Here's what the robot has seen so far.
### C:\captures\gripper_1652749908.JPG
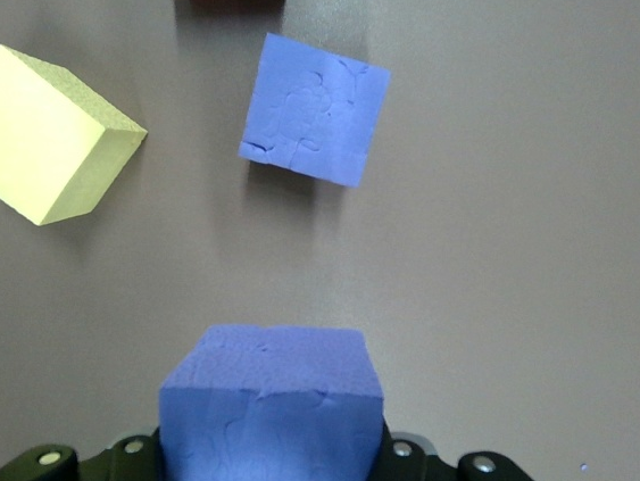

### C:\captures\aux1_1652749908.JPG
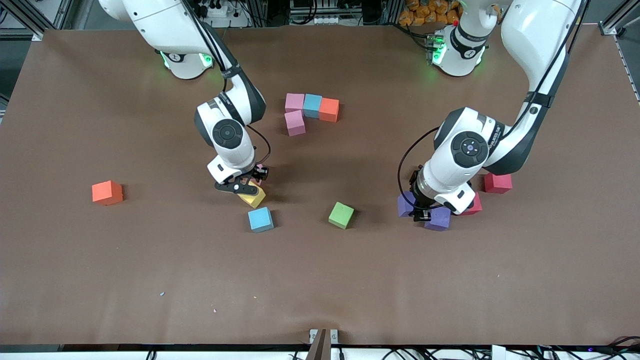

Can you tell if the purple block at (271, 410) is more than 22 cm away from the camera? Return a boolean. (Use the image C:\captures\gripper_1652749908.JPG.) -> False
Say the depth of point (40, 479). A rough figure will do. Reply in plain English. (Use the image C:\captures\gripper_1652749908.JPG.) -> 10 cm from the camera.
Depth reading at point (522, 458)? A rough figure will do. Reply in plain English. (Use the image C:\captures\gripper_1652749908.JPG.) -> Looks like 32 cm.
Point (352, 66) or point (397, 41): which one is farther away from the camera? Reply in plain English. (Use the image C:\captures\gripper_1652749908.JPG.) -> That's point (397, 41).
